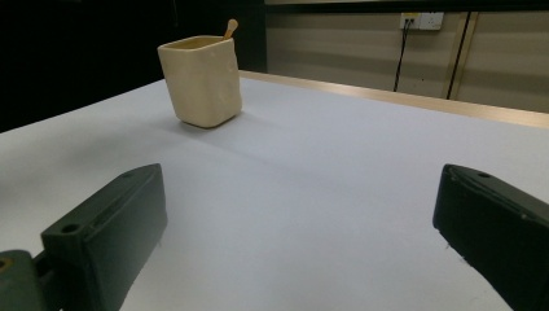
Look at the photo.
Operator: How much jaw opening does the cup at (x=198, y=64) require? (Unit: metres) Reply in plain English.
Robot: The span of the cup at (x=198, y=64) from edge to edge is 0.098 m.
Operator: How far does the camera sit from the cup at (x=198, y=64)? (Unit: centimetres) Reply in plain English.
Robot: Looking through the camera, the cup at (x=198, y=64) is about 34.7 cm away.
